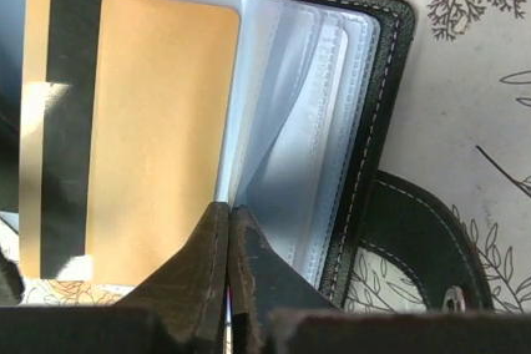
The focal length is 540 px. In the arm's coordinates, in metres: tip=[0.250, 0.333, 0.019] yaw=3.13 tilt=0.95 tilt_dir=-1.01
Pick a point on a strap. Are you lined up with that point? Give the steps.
Strap: pixel (413, 232)
Going straight down, the gripper lands at: (260, 207)
Error right in the image ≈ 0.046 m
Error up in the image ≈ 0.001 m
Image right, in the arm's axes = (cos(yaw), sin(yaw)) = (cos(3.13), sin(3.13)) = (-1.000, 0.012)
Image up, in the arm's axes = (-sin(yaw), cos(yaw)) = (-0.012, -1.000)
Move = error right × image right + error up × image up = 0.046 × (-1.000, 0.012) + 0.001 × (-0.012, -1.000) = (-0.046, 0.000) m
New position = tip + move = (0.250, 0.333) + (-0.046, 0.000) = (0.204, 0.333) m
Distance to move = √((-0.046)² + 0.000²) = 0.046 m
Lined up (within 0.02 m)? 0.046 ≥ 0.02, so no
